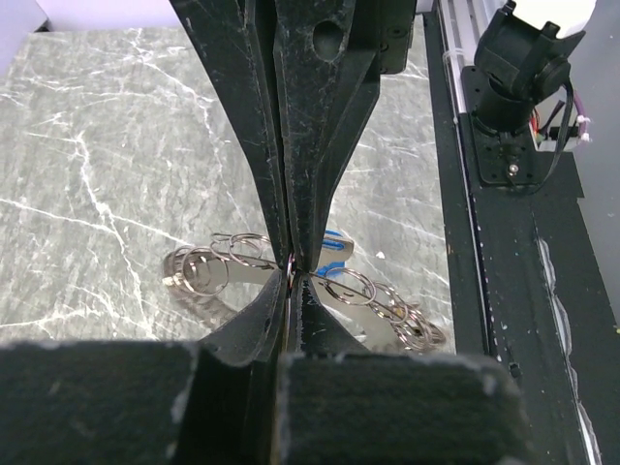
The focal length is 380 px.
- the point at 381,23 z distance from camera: 119 millimetres
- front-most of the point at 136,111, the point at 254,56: the point at 254,56
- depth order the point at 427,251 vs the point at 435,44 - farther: the point at 435,44
